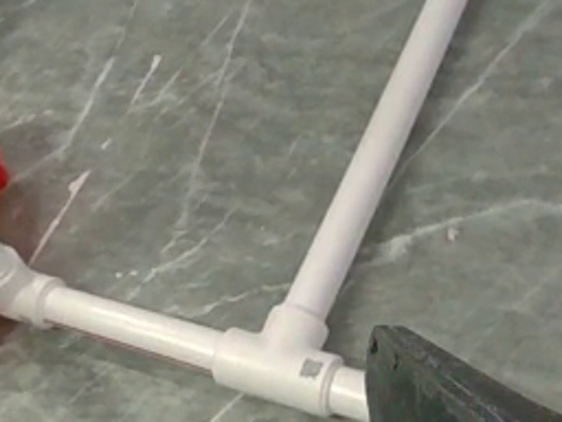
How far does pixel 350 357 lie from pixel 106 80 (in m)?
0.312

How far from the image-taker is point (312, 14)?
0.712m

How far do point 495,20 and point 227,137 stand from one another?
0.632 ft

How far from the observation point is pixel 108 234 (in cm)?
63.9

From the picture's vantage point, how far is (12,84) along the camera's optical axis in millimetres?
755

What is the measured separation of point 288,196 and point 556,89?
175 millimetres

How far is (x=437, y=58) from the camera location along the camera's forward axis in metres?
0.635

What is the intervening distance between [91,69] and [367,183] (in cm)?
27.2

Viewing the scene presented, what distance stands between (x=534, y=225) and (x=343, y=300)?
114mm

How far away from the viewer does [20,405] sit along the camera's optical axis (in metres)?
0.576

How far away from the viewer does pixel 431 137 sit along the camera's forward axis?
621 mm

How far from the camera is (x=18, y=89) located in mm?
748

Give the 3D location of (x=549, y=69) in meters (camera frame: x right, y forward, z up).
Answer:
(0.164, 0.630, 0.088)

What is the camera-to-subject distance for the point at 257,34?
2.343ft

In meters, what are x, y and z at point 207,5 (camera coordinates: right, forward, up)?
(-0.060, 0.749, 0.161)

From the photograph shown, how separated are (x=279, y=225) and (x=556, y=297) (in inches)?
6.56

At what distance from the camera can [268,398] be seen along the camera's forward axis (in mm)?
523

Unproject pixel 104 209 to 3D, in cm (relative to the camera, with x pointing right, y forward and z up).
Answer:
(-12.4, 65.2, 0.1)
